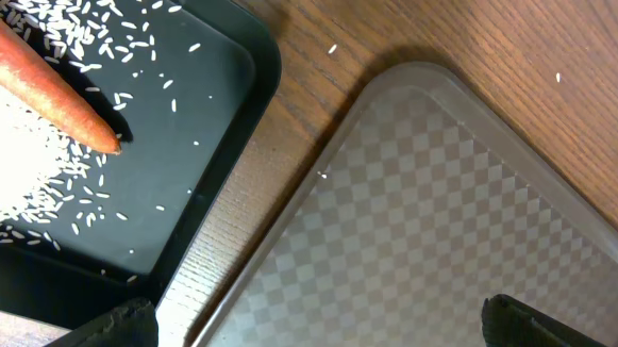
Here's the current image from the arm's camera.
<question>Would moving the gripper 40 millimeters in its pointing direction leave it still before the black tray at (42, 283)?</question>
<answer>Yes</answer>
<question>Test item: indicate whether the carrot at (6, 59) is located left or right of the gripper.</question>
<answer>It's left for the carrot at (6, 59).</answer>
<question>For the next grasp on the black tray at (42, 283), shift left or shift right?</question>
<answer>Hmm, left.</answer>
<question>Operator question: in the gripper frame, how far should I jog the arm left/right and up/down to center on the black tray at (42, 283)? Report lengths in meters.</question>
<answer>Go 0.158 meters left and 0.061 meters down.</answer>
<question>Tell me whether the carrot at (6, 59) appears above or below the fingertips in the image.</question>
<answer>The carrot at (6, 59) appears above the fingertips in the image.</answer>
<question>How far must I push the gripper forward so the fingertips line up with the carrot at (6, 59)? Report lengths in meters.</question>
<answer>0.099 meters along the approach axis.</answer>
